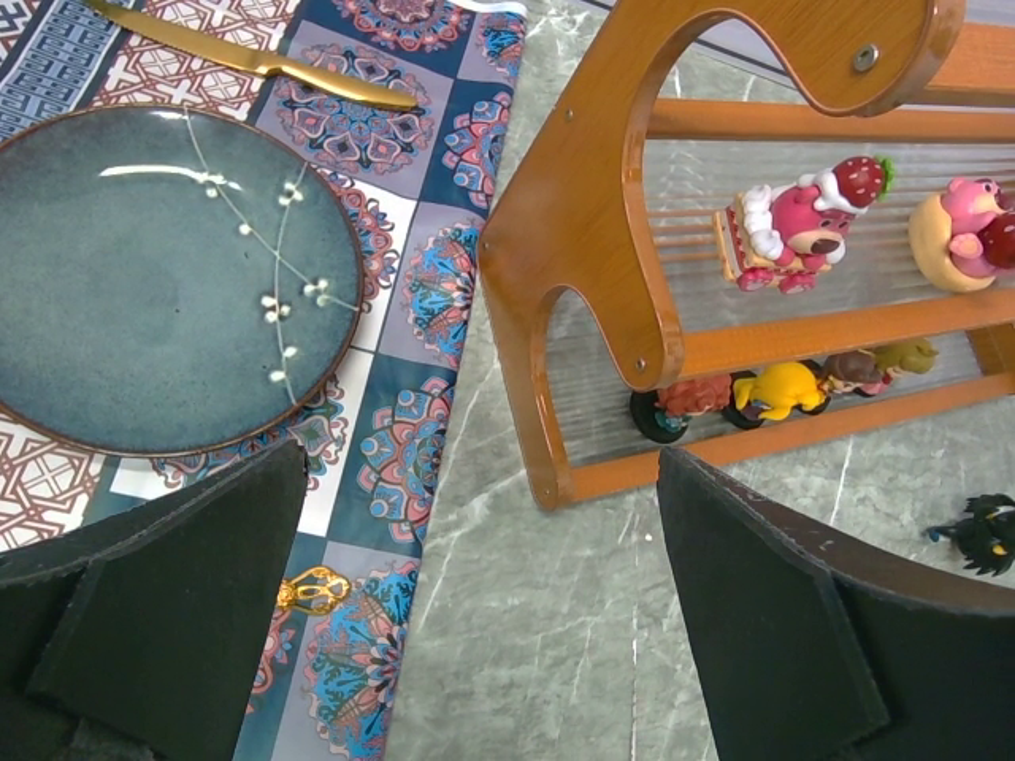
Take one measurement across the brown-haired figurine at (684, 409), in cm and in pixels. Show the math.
Actual size ~ 6.1 cm
Edges: (635, 421), (728, 399)
Apparent size = sqrt((728 - 635)**2 + (421 - 399)**2) = 96 px
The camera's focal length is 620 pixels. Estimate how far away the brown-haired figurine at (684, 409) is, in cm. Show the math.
Depth = focal length * actual size / apparent size = 620 * 6.1 / 96 = 39.4 cm
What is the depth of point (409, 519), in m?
0.369
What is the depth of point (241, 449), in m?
0.351
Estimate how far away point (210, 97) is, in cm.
40.3
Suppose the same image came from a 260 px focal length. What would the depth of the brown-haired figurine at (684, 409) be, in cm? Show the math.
Depth = focal length * actual size / apparent size = 260 * 6.1 / 96 = 16.5 cm
